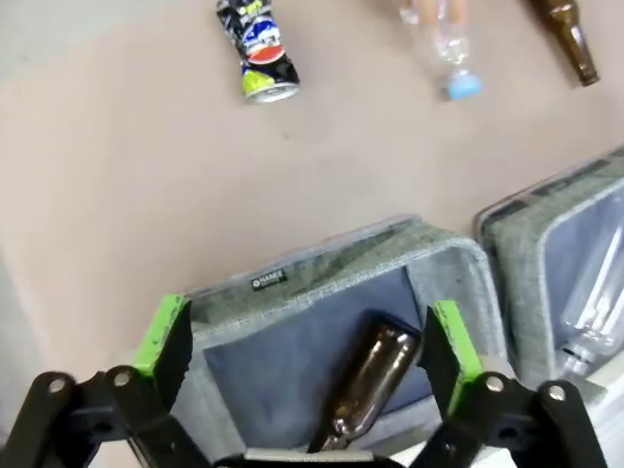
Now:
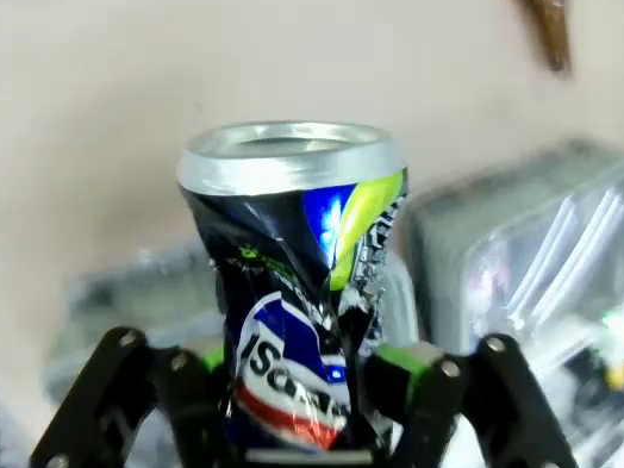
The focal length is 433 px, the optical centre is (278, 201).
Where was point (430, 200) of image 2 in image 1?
[496, 210]
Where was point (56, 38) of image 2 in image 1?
[161, 85]
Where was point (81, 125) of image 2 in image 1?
[183, 157]
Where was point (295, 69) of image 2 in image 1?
[363, 102]
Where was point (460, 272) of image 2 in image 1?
[531, 254]
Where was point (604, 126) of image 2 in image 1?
out of view
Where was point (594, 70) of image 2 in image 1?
[622, 80]
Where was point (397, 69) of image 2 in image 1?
[448, 96]
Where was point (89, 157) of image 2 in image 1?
[191, 185]
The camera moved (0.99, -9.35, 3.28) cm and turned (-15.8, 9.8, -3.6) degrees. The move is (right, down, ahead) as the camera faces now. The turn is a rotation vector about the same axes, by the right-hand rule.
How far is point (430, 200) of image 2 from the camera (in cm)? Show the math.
Same point in image 1: (496, 210)
Lens distortion: too large to triangulate
Depth ≈ 40.2 cm
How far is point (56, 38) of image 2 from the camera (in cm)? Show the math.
Same point in image 1: (161, 85)
Lens distortion: too large to triangulate
Depth ≈ 29.6 cm
